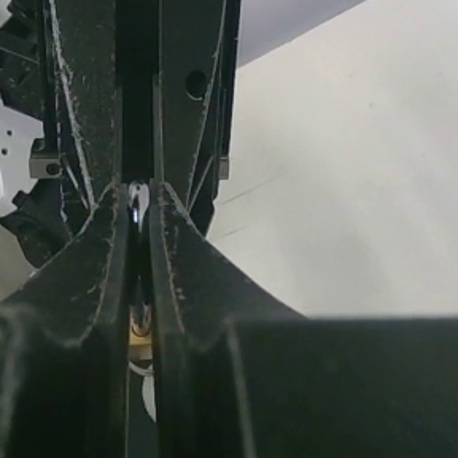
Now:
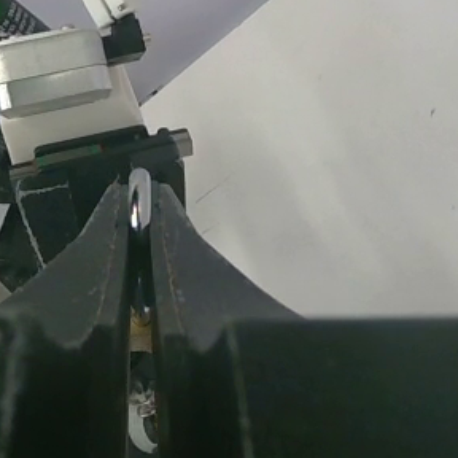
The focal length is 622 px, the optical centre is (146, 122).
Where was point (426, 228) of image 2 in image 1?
out of view
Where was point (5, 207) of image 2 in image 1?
[43, 165]
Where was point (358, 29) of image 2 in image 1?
[418, 63]
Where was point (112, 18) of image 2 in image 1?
moved
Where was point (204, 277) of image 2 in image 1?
on the gripper
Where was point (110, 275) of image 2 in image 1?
on the gripper
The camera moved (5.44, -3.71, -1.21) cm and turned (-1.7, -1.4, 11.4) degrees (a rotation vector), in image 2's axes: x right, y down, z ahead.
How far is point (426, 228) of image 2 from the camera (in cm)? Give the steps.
Same point in image 1: out of view, so can't triangulate
Depth by eye ≈ 44.0 cm
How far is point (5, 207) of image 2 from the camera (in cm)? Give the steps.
Same point in image 1: (43, 165)
Lens distortion: small
Without the rotation = (43, 165) rotated by (1.7, 1.4, -11.4) degrees = (67, 164)
Disparity in x = 67 - 5 = 62 px
Pixels from centre = 67 - 146 = -79 px
Depth = (focal length · move right - pixels from centre · move ahead) / disparity = (622 · 5.44 - (-79) · (-1.21)) / 62 = (3383.68 - 95.59) / 62 = 3288.09 / 62 = 53.0 cm
